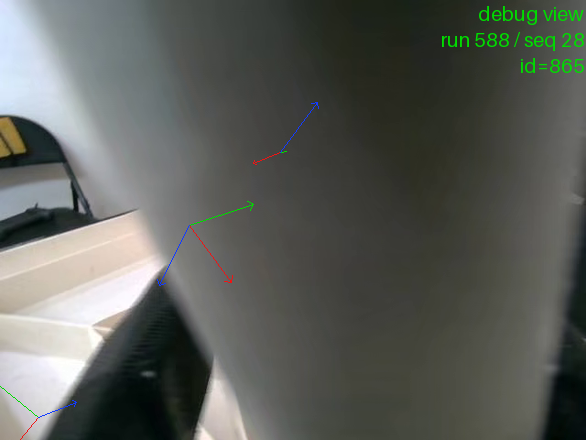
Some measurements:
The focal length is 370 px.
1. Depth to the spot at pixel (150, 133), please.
Around 6.5 cm
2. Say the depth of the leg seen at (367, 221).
Around 4.6 cm
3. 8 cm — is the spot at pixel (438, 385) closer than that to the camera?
Yes
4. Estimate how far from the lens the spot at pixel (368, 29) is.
Around 3.9 cm
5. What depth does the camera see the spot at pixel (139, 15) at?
Around 6.3 cm
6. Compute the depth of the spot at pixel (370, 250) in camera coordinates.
Around 4.7 cm
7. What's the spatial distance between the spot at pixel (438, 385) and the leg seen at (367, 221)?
Around 2.7 cm
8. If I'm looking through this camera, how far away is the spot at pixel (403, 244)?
Around 4.7 cm
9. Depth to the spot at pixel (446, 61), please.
Around 4.0 cm
